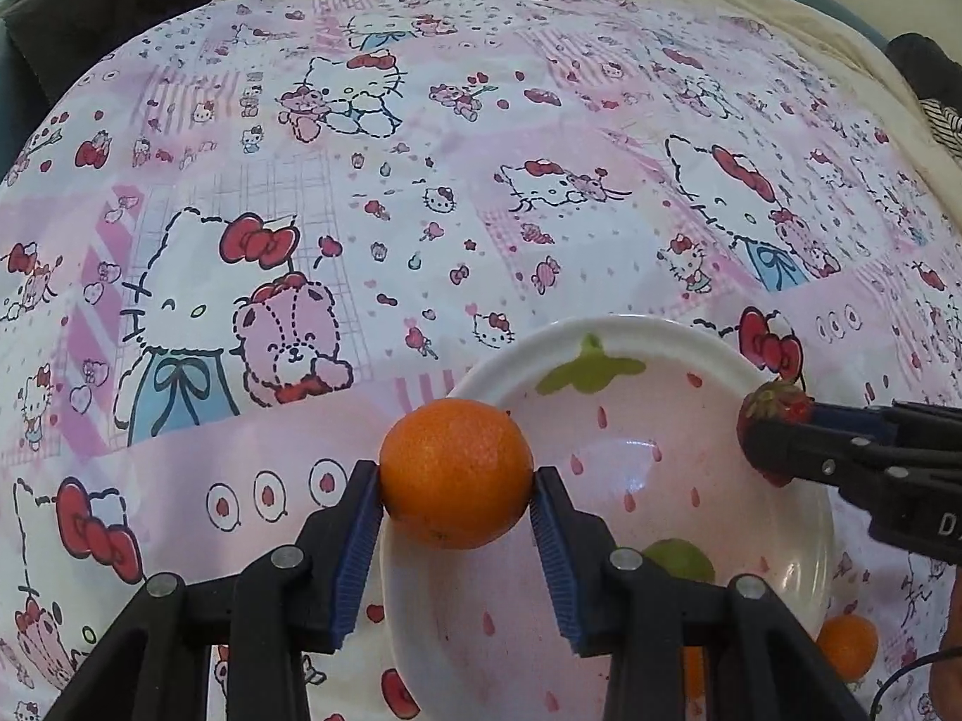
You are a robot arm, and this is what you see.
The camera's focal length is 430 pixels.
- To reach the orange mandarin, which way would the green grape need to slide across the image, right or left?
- Left.
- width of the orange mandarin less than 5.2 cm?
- Yep.
